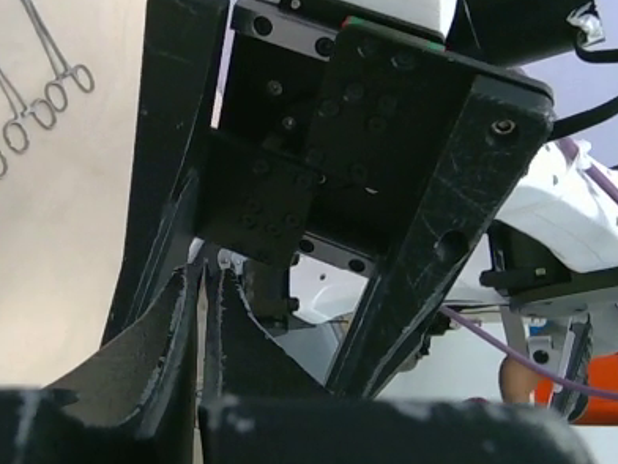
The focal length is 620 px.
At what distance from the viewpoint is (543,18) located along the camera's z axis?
22.9cm

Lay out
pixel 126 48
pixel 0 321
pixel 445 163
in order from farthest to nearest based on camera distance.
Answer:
pixel 126 48 → pixel 0 321 → pixel 445 163

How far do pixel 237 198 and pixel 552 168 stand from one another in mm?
262

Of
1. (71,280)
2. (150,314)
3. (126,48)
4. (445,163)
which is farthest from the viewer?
(126,48)

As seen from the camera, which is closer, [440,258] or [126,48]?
[440,258]

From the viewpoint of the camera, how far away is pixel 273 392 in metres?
0.08

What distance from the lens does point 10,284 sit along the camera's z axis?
0.47m

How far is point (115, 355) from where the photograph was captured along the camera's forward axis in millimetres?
88

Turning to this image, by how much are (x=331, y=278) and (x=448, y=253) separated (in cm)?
44.6

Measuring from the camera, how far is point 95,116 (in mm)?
587

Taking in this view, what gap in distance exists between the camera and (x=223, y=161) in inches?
8.19

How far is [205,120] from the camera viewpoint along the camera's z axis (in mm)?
187

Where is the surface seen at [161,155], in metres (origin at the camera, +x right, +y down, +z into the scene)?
(-0.044, -0.023, 0.179)

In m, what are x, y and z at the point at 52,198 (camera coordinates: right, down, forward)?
(-0.225, -0.030, 0.521)

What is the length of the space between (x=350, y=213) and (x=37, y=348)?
1.241 feet

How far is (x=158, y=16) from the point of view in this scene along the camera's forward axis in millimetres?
170

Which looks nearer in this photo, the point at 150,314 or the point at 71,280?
the point at 150,314

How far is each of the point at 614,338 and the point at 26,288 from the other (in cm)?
64.4

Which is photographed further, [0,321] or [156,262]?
[0,321]

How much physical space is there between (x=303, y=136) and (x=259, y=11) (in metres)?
0.04

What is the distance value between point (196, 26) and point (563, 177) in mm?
310

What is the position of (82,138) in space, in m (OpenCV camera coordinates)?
(-0.215, -0.089, 0.566)

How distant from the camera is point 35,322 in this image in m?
0.48
